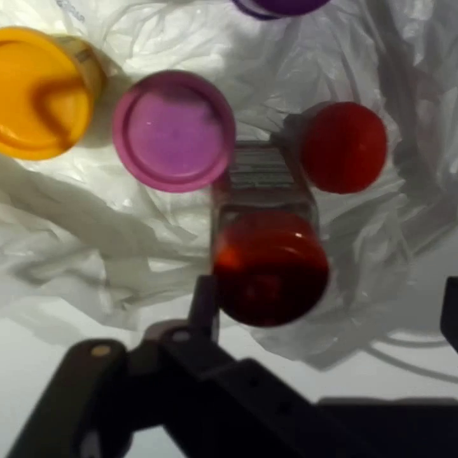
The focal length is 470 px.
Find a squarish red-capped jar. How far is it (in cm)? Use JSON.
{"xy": [270, 250], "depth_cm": 15.8}
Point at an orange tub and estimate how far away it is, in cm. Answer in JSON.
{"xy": [25, 90], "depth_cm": 18.3}
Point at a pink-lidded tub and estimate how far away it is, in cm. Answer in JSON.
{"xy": [174, 130], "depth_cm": 19.2}
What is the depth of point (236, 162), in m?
0.211
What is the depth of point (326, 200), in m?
0.260
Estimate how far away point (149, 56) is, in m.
0.222
